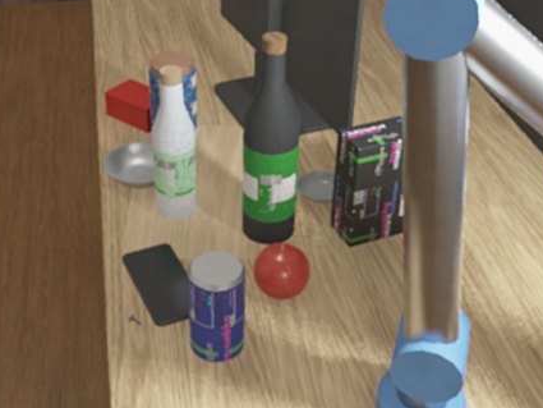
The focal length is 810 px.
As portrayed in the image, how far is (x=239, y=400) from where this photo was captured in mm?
932

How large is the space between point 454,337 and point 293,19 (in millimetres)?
662

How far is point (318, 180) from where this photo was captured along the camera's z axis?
127.9cm

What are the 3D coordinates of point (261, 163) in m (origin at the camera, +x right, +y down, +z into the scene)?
(-0.014, -0.054, 1.078)

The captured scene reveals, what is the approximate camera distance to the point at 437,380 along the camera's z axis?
83.4 cm

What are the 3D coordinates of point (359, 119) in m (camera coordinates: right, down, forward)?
(0.155, -0.149, 1.448)

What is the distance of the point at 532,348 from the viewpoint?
1017 millimetres

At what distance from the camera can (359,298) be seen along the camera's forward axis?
1076mm

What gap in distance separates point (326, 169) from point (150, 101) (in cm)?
32.6

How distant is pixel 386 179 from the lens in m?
1.11

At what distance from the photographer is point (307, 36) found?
127.9 cm

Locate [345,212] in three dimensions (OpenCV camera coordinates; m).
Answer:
(0.102, 0.012, 1.142)

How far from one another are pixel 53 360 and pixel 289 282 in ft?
3.65

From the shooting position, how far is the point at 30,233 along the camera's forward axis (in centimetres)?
234.2

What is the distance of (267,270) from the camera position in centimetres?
102.9
